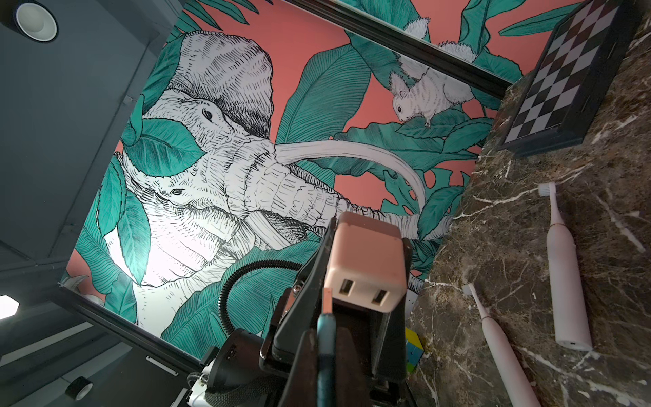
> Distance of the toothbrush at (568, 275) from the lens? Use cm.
Looks like 25.2 cm.
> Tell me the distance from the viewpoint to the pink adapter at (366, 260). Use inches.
It's roughly 4.8 in from the lens.
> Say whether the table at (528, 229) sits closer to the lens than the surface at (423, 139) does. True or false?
true
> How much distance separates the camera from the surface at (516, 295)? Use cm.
The camera is 32.0 cm from the surface at (516, 295).
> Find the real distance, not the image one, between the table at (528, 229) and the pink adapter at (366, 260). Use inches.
Around 14.6 in.
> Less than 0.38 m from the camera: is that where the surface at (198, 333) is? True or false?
false
